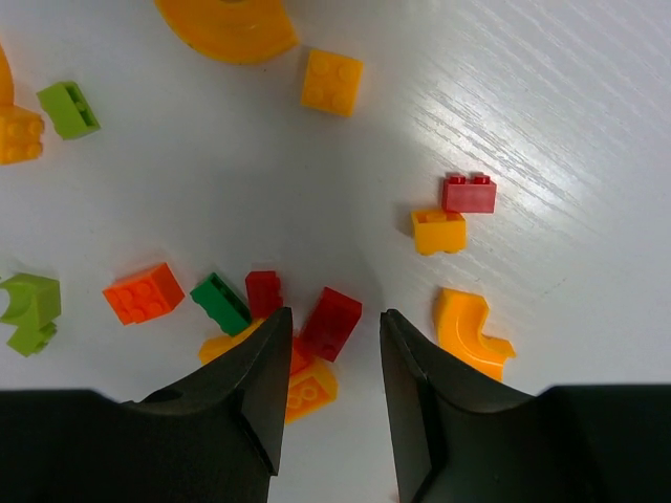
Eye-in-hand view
Question: For the small orange brick seen at (145, 296) to come early in a sideways sweep across the picture, which side should the sweep start on, left or right? Return JSON.
Answer: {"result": "left"}

Question: If this photo were rotated 360 degrees, which side would the green brick seen at (64, 104) be on, right or left? Return JSON.
Answer: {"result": "left"}

